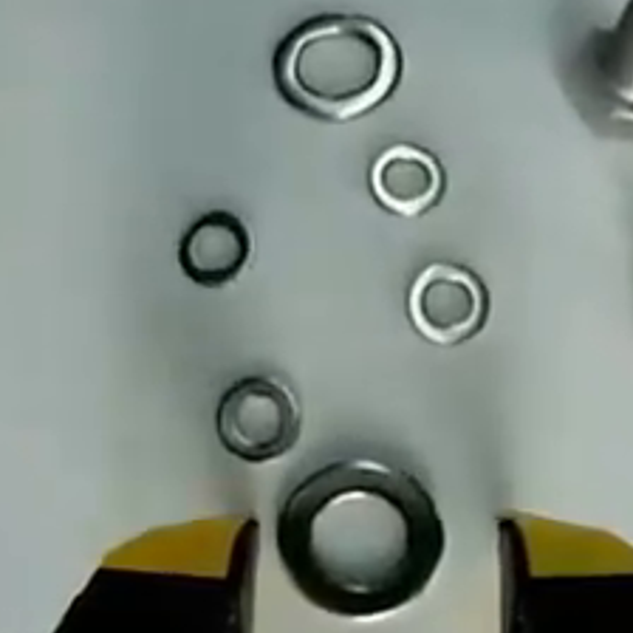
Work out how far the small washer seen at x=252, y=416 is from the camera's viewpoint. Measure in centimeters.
Approx. 13.5 cm
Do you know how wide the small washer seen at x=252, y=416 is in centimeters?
Approx. 1.9 cm
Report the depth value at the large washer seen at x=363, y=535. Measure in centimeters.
Approx. 12.6 cm
